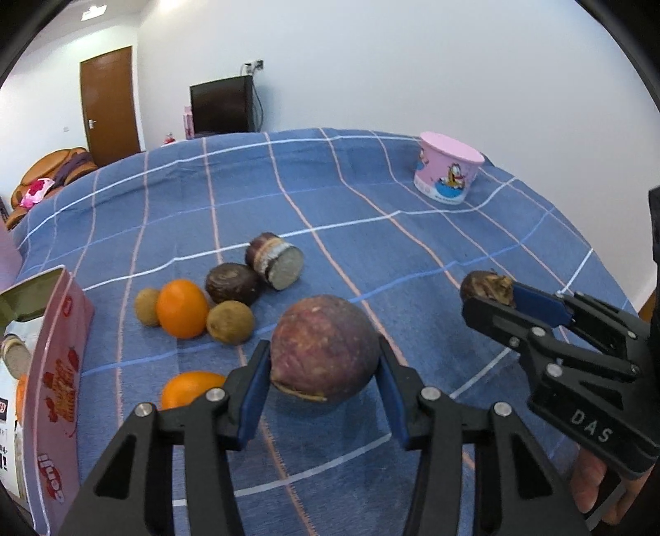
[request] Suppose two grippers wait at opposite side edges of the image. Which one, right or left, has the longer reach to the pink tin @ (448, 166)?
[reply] left
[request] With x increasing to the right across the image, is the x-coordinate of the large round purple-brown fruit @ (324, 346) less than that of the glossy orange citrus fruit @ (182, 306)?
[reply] no
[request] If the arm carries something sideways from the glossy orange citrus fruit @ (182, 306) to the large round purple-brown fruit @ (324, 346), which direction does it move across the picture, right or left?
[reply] right
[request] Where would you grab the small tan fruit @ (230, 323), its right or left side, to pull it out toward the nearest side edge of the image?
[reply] left
